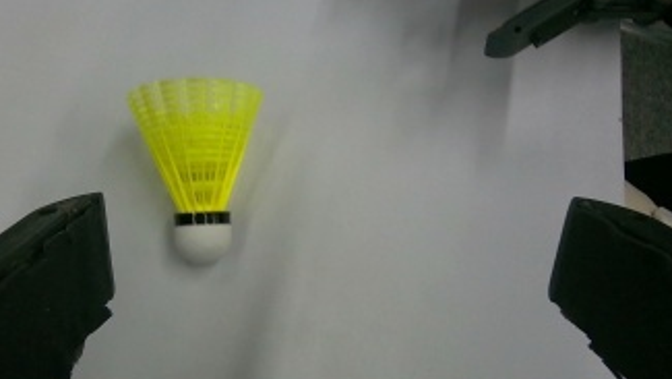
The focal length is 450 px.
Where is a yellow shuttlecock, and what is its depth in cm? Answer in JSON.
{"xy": [193, 114], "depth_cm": 19.4}
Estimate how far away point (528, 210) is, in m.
0.251
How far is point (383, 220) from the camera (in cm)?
24.0
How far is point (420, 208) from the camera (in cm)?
24.5
